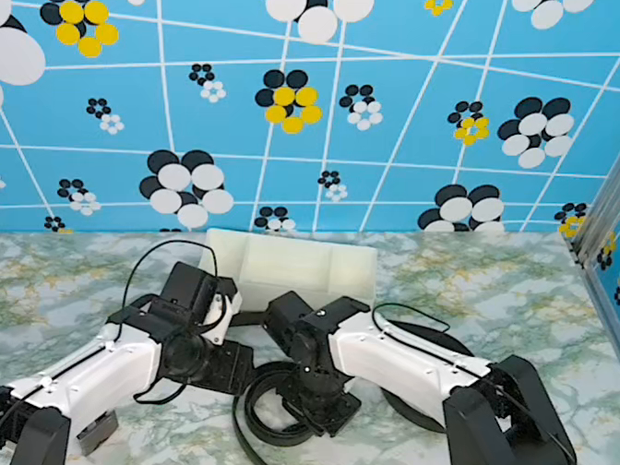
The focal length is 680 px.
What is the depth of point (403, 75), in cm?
101.3
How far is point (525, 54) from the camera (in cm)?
98.2
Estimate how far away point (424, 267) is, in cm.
119.8
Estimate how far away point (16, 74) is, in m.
1.00
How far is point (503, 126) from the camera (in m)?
1.08
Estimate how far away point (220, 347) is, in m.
0.87
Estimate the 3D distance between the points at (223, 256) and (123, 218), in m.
0.21
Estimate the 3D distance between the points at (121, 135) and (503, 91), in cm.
59.4
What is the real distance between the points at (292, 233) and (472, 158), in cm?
33.1
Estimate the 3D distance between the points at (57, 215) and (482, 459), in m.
0.88
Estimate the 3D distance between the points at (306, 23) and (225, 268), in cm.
40.6
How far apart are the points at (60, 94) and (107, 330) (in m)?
0.52
